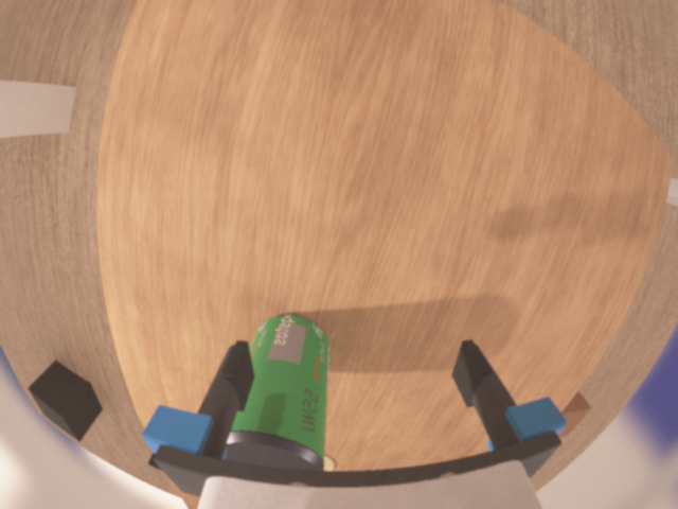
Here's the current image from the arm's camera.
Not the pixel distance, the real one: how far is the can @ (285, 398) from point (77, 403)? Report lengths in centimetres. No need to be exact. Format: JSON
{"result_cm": 281}
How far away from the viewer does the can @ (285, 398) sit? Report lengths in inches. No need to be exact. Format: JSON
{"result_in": 5}
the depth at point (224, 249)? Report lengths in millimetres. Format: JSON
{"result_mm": 205}
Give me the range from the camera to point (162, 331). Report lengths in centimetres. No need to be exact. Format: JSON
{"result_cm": 23}
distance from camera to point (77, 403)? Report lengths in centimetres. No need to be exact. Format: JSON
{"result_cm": 137}
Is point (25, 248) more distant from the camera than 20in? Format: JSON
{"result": true}
